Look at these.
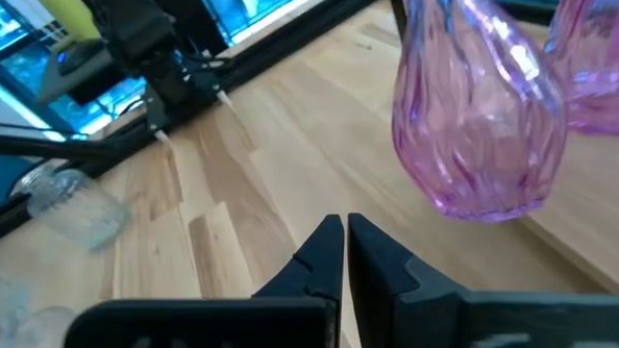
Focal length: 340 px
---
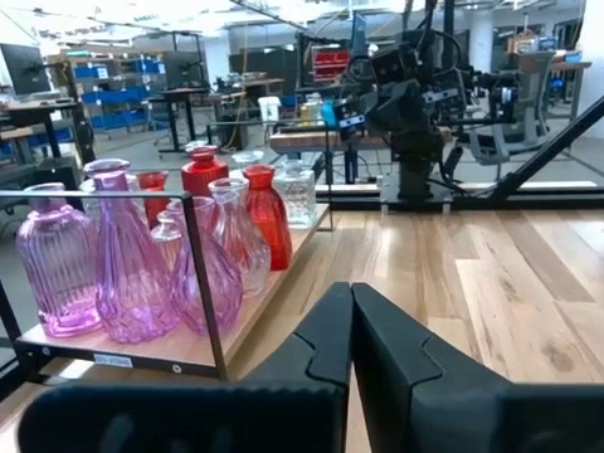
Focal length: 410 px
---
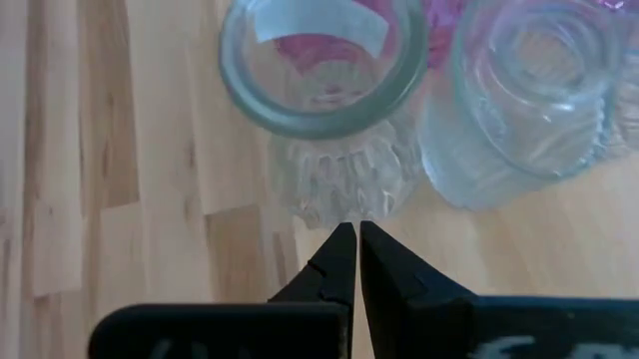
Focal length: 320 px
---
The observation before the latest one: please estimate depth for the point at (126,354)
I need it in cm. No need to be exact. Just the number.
33
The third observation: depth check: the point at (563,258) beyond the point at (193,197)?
no
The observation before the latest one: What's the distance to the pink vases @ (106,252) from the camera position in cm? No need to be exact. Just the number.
33
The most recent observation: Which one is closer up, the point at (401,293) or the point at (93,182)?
point at (401,293)
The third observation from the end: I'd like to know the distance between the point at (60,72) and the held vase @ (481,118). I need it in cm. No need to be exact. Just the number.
95
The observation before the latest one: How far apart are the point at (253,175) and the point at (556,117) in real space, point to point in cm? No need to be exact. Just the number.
585
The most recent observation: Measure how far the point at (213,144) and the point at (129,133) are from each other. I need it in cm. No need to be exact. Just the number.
7
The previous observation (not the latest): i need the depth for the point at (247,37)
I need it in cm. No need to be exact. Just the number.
428
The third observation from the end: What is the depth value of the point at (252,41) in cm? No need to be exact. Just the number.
62
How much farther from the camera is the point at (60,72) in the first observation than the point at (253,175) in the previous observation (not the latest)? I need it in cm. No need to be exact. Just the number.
35
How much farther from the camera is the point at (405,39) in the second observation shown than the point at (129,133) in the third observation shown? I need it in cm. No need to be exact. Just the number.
35
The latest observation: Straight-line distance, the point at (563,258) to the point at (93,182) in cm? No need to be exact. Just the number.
29
